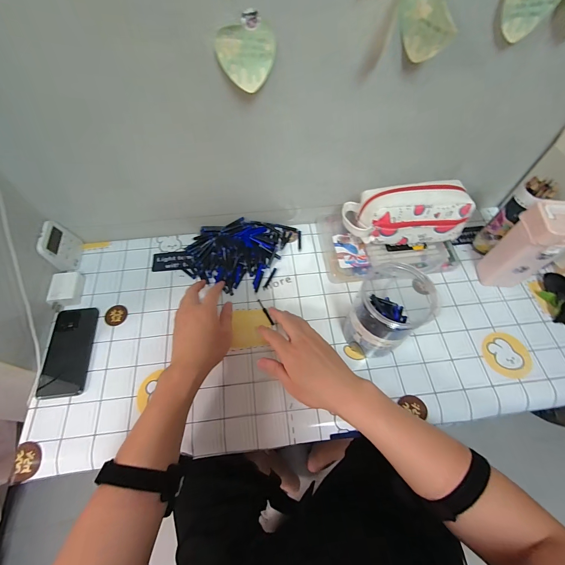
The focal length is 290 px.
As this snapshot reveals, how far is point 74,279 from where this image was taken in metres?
0.545

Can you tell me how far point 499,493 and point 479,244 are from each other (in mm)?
457

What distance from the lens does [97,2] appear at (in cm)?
35.2

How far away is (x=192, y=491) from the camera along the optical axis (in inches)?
22.22

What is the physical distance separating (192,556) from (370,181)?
78.6 cm

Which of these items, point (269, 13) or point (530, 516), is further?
point (269, 13)

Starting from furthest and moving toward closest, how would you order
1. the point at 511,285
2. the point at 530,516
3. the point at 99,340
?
the point at 511,285 → the point at 99,340 → the point at 530,516

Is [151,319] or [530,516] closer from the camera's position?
[530,516]

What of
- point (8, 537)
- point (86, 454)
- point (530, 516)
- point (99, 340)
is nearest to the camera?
point (530, 516)

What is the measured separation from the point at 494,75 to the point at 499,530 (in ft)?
1.998

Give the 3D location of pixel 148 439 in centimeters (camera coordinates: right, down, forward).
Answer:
(-15.4, 18.1, 33.8)

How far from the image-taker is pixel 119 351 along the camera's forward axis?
19.86 inches

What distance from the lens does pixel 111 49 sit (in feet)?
1.288

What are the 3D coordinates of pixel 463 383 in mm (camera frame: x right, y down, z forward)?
(301, 168, 488)

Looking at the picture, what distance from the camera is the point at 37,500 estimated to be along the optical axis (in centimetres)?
99.5

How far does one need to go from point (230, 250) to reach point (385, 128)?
0.370m

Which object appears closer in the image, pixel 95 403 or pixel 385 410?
pixel 385 410

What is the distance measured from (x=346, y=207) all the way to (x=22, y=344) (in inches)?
23.66

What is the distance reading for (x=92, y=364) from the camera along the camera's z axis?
492mm

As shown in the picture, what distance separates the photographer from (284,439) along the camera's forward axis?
1.461 feet

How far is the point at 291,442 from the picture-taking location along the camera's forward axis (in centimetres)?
44.5

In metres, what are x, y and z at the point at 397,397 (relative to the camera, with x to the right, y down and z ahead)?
(0.185, 0.187, 0.475)

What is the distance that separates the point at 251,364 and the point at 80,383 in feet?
0.914
